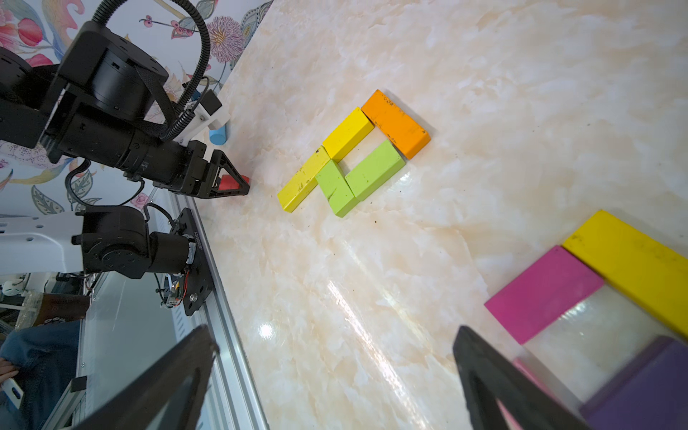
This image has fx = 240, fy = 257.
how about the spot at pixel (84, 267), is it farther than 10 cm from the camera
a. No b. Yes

b

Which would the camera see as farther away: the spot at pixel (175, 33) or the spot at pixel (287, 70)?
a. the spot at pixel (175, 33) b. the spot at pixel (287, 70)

a

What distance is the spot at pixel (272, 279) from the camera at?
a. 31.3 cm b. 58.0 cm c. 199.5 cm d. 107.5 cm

a

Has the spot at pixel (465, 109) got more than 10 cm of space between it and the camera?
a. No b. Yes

b

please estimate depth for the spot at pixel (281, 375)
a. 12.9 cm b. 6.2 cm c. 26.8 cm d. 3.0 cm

c

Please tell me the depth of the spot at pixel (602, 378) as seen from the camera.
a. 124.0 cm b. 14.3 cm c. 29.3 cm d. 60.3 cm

b

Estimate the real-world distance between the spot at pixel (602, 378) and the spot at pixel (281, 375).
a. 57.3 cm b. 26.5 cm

b

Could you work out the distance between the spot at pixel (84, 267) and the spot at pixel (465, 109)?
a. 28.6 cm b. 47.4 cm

b

